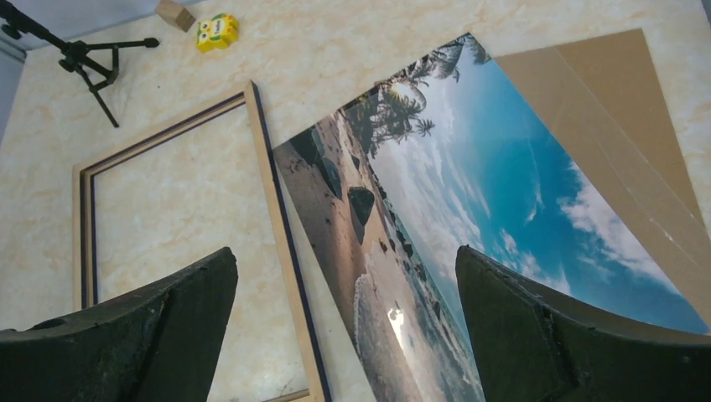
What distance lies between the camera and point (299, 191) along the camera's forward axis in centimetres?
46.5

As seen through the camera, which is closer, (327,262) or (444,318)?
(444,318)

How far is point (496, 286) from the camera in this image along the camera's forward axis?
0.106 meters

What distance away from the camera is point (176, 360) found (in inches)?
3.76

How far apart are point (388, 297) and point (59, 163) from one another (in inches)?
24.51

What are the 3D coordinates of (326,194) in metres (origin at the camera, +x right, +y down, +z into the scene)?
(-0.036, -0.011, 0.453)

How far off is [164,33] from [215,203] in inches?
14.12

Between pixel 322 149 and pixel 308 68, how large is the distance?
0.136 meters

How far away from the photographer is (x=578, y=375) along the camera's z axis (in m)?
0.069

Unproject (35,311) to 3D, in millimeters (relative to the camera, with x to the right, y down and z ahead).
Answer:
(-488, 166, 546)

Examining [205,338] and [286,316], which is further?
[286,316]

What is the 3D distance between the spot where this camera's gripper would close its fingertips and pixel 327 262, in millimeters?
285

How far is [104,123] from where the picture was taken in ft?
2.024

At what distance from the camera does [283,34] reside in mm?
553

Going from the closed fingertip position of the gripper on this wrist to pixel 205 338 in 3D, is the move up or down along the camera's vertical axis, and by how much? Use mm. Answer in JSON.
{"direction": "down", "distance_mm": 22}

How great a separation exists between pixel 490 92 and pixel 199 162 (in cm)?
41.0

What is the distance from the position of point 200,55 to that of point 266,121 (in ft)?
0.647

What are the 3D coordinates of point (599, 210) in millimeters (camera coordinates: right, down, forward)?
(245, 7, 361)

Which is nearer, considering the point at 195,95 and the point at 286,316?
the point at 286,316

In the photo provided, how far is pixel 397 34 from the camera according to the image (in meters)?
0.493

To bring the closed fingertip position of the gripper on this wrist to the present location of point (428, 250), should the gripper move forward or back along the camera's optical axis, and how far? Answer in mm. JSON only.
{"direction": "forward", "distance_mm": 250}

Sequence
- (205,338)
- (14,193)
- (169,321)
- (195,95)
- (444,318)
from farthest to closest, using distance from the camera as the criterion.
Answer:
(14,193)
(195,95)
(444,318)
(205,338)
(169,321)

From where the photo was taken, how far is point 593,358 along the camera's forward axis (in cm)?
6.4

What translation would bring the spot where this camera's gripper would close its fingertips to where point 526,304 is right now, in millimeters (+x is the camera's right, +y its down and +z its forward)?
(46, 4, -60)

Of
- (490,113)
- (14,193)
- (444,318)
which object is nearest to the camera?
(444,318)

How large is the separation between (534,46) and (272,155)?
13.93 inches

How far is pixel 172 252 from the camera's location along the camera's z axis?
50.2 cm
